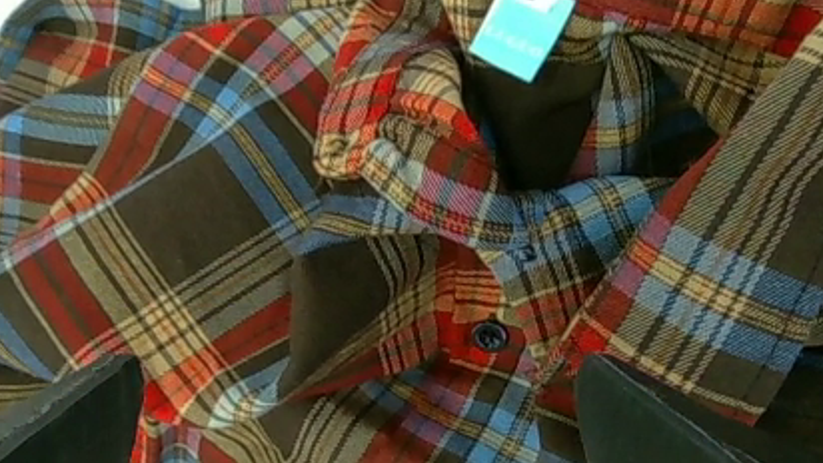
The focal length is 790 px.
- What's the forward offset of the dark button @ (486, 336) from the fingertips along the tool axis? (Unit: millimeters) No need to be exact. Write numbers in words.
- Seventy-eight millimetres
- How far is the turquoise label @ (522, 30) from the end effector fingertips? (Unit: millimeters) No need to be exact. Write numbers in words.
- One hundred fourteen millimetres
- How far should you strafe to line up with the dark button @ (486, 336)? (Unit: millimeters) No need to be exact. Write numbers in words.
- Right by forty-five millimetres
